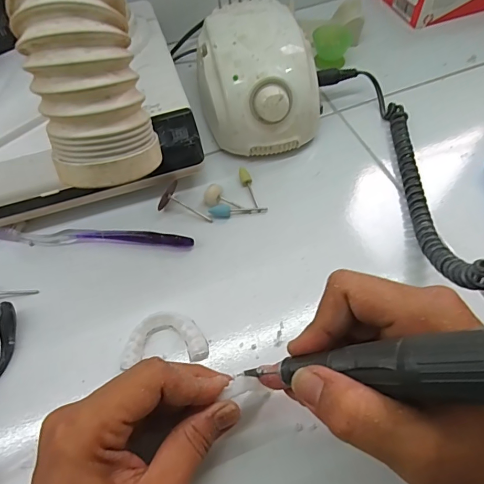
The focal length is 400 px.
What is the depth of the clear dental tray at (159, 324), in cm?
29.1
